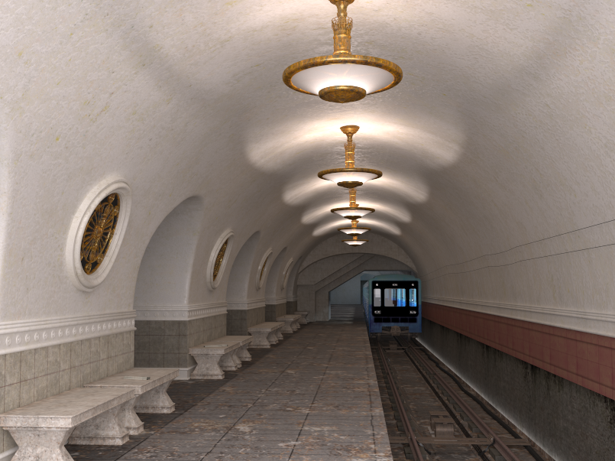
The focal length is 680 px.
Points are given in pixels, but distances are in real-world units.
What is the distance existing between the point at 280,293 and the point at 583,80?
19.5m

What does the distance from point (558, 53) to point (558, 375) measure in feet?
18.4

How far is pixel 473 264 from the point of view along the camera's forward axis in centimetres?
1544

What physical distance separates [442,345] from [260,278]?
24.6ft

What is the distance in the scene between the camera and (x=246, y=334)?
674 inches

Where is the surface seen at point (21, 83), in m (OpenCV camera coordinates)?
(-1.95, -1.00, 4.65)

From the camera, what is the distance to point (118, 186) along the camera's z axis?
268 inches

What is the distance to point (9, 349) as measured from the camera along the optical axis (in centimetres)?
545

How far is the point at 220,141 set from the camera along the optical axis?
8.86 meters

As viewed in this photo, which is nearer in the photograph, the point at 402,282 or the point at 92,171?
the point at 92,171

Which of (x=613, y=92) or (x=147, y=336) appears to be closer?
(x=613, y=92)

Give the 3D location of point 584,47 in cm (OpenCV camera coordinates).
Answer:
(214, -141, 528)

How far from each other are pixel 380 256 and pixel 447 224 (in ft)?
52.8

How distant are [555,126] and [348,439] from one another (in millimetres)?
3756

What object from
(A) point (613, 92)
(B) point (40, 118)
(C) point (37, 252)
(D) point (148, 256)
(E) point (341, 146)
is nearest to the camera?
(B) point (40, 118)

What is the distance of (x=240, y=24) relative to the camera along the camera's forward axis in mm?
6067

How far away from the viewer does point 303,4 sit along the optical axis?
600cm

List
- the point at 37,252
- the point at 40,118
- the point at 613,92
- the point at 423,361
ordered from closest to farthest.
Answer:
the point at 40,118
the point at 613,92
the point at 37,252
the point at 423,361

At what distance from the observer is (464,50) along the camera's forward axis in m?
6.61

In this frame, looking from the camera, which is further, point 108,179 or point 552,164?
point 552,164

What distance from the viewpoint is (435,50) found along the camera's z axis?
6875mm

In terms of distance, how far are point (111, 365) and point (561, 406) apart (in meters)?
6.19

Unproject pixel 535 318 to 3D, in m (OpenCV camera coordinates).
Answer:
(3.53, 1.36, 10.50)
